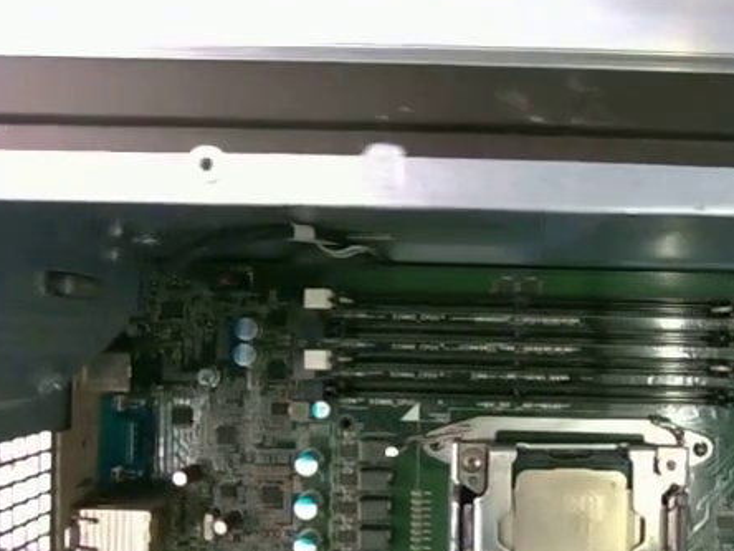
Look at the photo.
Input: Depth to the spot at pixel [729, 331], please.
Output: I'd estimate 21 cm.
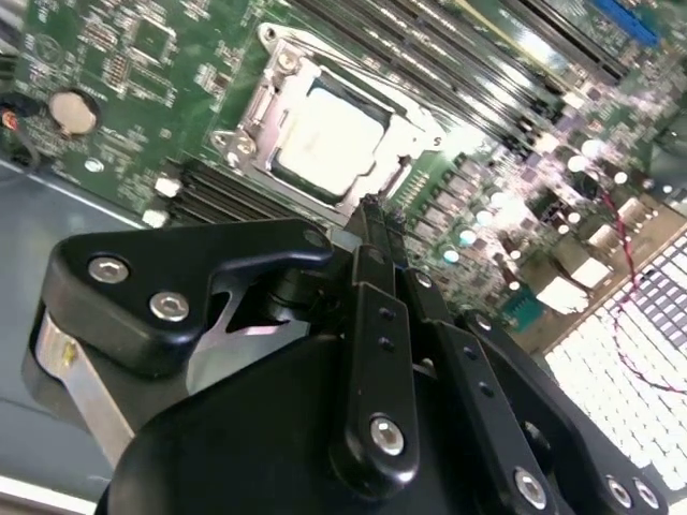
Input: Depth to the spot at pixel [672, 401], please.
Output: I'd estimate 17 cm.
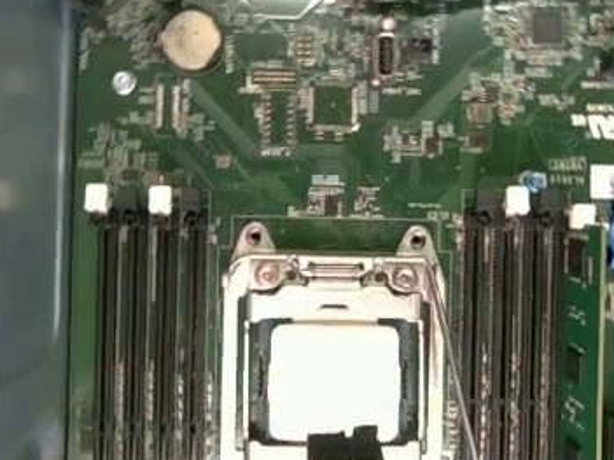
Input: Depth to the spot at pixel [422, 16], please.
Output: I'd estimate 24 cm.
